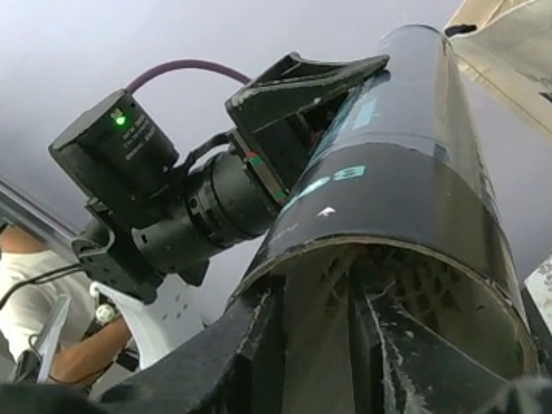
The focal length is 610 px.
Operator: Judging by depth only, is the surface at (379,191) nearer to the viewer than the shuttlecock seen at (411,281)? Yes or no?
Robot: Yes
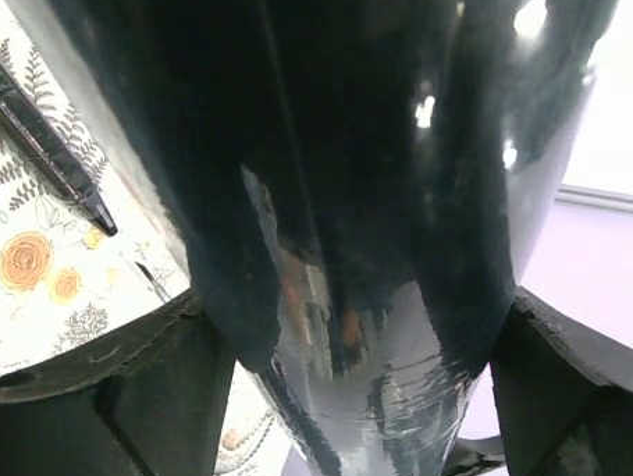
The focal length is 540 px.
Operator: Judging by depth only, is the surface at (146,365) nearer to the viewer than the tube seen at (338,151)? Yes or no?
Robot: No
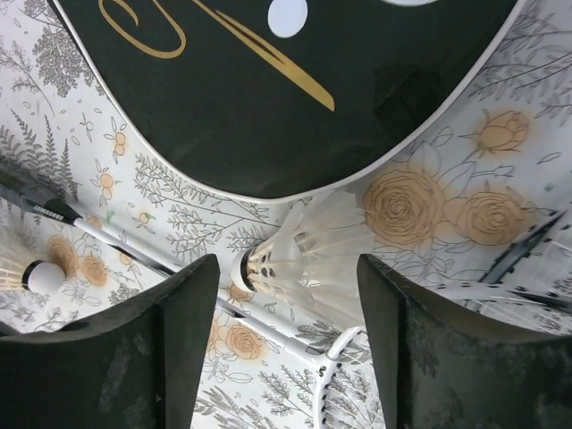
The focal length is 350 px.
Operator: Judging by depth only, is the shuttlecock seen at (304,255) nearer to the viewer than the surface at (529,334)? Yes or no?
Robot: No
